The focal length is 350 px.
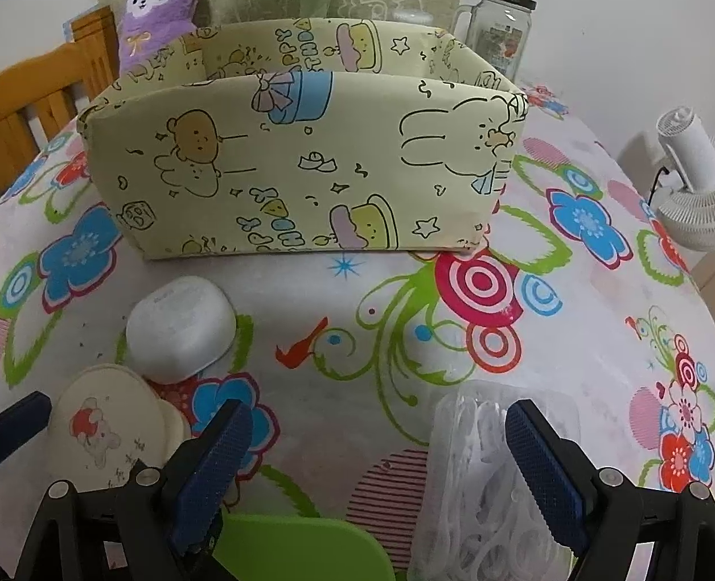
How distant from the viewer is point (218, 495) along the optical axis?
0.082 m

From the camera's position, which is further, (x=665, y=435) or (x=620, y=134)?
(x=620, y=134)

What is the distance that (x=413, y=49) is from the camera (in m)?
0.213

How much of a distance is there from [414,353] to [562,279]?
0.361 ft

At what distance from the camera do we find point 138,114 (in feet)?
0.333

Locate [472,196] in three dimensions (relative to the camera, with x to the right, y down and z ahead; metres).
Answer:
(0.053, -0.044, 0.153)

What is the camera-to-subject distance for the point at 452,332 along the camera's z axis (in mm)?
163

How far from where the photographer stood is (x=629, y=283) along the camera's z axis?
19.2 cm

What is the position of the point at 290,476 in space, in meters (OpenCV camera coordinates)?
(-0.027, 0.071, 0.121)

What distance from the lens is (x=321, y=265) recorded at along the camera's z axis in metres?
0.183

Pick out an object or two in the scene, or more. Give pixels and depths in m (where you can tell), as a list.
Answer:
- green lid (307, 579): 0.092 m
- white fan (710, 192)
- jar (497, 27): 0.307 m
- table (370, 307): 0.169 m

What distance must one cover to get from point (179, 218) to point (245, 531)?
0.138 m

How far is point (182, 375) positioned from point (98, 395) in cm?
4.6

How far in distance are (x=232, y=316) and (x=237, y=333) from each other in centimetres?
1.0

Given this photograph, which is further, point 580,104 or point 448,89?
point 580,104

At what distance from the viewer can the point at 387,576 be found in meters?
0.094

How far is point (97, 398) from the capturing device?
0.122 metres

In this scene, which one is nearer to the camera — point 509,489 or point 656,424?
point 509,489
